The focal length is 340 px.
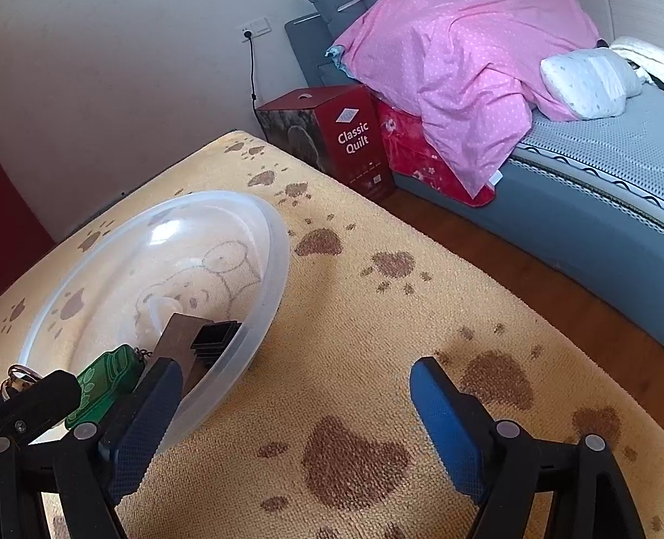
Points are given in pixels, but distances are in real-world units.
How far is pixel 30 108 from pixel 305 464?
1.75 m

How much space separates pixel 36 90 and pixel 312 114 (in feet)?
4.21

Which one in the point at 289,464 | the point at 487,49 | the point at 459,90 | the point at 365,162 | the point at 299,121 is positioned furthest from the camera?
the point at 365,162

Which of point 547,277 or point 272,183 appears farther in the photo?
point 547,277

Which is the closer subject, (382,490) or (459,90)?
(382,490)

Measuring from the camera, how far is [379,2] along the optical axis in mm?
1219

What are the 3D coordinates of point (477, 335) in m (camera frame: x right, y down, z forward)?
(0.065, 0.029, 0.139)

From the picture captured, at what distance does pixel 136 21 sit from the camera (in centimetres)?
102.1

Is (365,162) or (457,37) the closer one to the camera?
(457,37)

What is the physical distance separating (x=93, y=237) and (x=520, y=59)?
3.714 ft

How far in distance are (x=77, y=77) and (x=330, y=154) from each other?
1215 mm

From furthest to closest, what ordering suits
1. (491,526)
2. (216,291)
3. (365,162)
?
(365,162), (216,291), (491,526)

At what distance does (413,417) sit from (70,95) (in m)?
1.71

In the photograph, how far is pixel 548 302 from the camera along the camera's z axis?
0.85 metres

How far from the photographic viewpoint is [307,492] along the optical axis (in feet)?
0.36

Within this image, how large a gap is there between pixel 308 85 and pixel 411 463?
1.77m

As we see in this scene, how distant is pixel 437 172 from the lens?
3.809 ft

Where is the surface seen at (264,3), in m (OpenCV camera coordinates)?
(-0.292, -1.316, 1.257)

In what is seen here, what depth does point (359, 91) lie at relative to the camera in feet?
3.95

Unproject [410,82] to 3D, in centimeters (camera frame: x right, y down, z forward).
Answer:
(28.8, -64.4, 102.6)

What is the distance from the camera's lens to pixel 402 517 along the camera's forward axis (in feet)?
0.31

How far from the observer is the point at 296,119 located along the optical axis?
122.7 cm

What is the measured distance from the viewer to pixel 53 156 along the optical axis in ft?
3.60
